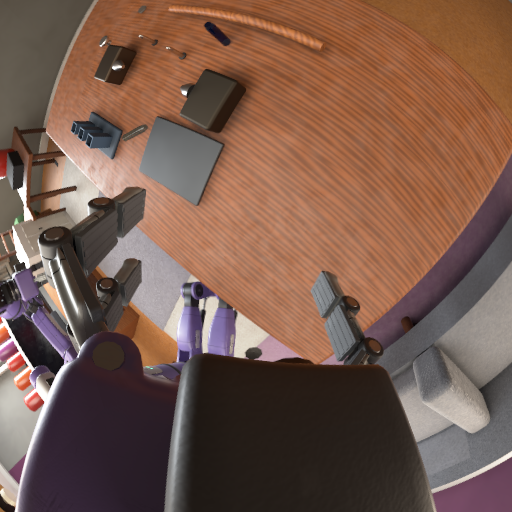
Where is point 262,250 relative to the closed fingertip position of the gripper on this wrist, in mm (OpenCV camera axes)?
(31, -16, 353)

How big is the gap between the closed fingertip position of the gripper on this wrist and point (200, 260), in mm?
439

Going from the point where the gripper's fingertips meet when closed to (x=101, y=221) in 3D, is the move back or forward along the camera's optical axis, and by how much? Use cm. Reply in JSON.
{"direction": "back", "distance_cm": 7.4}

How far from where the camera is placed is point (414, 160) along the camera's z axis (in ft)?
1.090

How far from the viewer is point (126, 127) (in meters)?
0.506

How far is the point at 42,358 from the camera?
157.3cm

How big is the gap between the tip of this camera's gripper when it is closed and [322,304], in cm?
6.9

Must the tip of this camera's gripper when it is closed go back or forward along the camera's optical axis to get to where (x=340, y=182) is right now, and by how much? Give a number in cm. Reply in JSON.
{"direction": "forward", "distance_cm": 24.7}

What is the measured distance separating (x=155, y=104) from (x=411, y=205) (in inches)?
25.64

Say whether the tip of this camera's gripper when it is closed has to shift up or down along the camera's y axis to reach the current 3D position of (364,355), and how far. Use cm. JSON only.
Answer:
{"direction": "down", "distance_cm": 4.7}

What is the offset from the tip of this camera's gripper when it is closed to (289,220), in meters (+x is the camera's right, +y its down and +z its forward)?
(0.086, -0.078, 0.308)

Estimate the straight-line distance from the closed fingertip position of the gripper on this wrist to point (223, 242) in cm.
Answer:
38.5

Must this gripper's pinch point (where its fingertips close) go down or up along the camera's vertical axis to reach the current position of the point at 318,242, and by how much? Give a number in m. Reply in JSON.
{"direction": "up", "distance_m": 0.032}

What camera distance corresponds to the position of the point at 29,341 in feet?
5.149

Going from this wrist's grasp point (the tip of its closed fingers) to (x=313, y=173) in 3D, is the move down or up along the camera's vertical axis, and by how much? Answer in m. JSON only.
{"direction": "up", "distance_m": 0.166}

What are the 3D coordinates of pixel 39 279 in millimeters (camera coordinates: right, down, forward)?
(-589, 64, 407)

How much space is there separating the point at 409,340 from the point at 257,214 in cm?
119.1

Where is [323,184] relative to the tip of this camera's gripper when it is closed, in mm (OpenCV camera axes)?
(149, -144, 260)

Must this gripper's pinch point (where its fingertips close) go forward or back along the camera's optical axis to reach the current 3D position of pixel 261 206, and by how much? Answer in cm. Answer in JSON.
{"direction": "forward", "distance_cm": 31.7}

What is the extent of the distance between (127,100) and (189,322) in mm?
946
